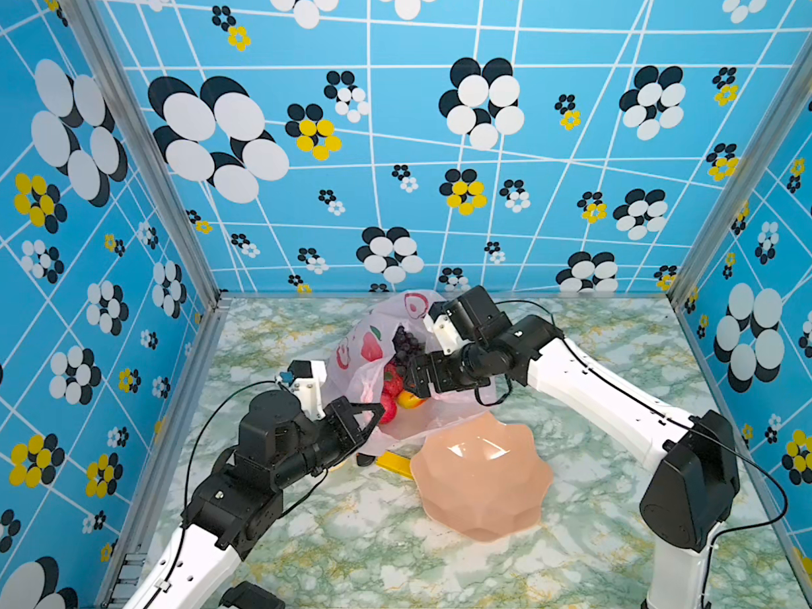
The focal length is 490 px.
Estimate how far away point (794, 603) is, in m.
0.790
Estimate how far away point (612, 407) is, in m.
0.528
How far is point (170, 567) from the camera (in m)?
0.472
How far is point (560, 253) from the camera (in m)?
1.180
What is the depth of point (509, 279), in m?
1.244
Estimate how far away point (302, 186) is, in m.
1.039
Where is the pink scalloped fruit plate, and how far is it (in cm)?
(485, 477), 92.7 cm
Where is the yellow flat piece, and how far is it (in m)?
(394, 463), 0.937 m
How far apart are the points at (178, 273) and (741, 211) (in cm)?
124.8
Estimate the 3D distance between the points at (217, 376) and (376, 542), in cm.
51.7
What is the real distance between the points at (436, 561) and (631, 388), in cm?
48.4
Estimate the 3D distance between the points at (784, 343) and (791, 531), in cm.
34.7
